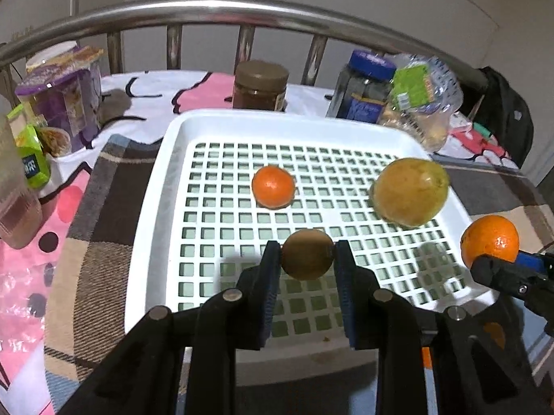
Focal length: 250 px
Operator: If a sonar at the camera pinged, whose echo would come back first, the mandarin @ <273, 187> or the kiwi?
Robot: the kiwi
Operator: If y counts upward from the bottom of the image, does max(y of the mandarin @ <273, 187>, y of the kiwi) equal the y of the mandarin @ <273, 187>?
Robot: yes
